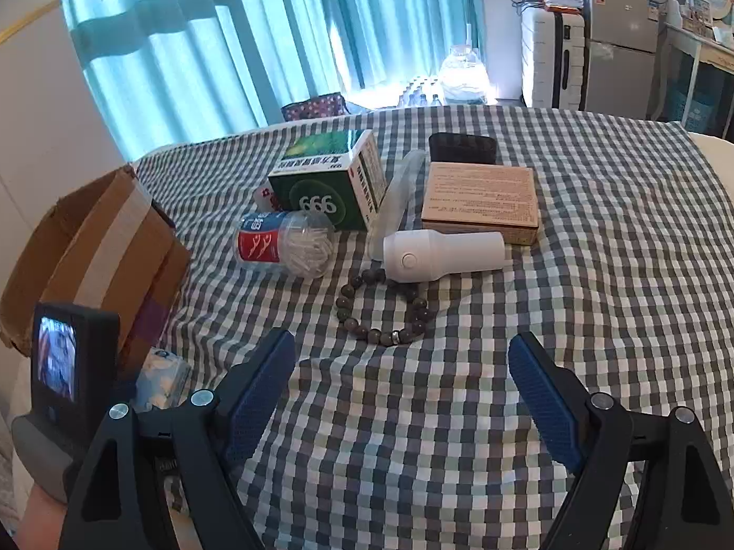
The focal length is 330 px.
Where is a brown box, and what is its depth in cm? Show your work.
Position in the image: (466, 198)
Opposite edges: (425, 195), (537, 207)
Size in pixels = √((537 − 425)² + (207 − 195)²) = 113 px
Physical size ≈ 9.7 cm
Distance = focal length × physical size / size in pixels = 330 × 9.7 / 113 = 28.3 cm
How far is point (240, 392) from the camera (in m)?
0.070
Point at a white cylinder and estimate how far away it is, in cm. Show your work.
Position in the image: (413, 255)
Opposite edges: (384, 257), (504, 251)
Size in pixels = √((504 − 384)² + (257 − 251)²) = 120 px
Physical size ≈ 9.0 cm
Distance = focal length × physical size / size in pixels = 330 × 9.0 / 120 = 24.8 cm
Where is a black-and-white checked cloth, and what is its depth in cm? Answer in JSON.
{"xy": [396, 458], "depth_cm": 17.2}
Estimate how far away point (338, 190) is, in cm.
27.0
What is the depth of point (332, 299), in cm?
26.4
